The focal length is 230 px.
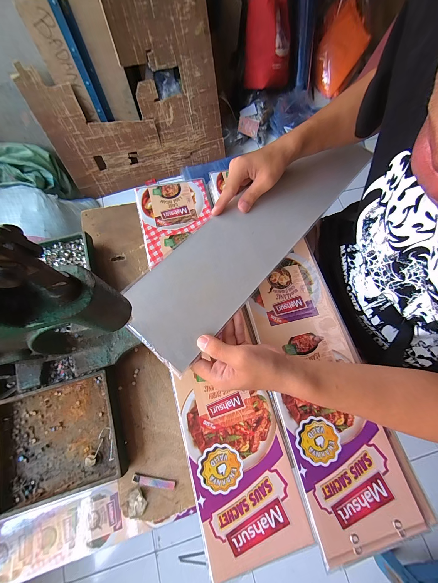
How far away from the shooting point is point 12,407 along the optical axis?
0.304 meters

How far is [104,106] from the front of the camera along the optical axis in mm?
1034

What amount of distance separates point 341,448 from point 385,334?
0.685 feet

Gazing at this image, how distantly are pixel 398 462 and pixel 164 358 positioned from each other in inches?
12.83

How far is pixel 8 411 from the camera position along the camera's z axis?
301mm

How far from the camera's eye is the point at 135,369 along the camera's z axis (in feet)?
1.106

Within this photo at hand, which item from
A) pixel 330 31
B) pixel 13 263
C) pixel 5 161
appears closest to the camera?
pixel 13 263

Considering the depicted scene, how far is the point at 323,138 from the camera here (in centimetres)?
38.1

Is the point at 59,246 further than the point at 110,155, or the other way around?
the point at 110,155

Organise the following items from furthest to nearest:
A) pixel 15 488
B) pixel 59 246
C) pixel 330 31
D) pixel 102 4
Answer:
1. pixel 330 31
2. pixel 102 4
3. pixel 59 246
4. pixel 15 488

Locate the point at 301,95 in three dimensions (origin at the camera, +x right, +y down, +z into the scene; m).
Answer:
(0.551, -1.314, 1.522)

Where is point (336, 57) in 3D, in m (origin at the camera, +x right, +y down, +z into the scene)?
(0.814, -1.625, 1.579)

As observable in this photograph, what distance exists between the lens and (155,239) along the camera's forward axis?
398 mm

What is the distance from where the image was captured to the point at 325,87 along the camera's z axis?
5.433ft

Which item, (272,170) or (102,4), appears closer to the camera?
(272,170)

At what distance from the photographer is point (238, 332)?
310mm

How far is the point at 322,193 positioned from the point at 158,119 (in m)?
1.092

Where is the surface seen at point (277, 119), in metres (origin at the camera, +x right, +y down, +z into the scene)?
(0.367, -1.078, 1.422)

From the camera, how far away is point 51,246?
14.60 inches

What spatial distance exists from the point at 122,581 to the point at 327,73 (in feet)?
9.627

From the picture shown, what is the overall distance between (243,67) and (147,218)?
5.278 ft

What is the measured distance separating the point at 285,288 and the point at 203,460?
0.268 meters

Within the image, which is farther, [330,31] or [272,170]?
[330,31]
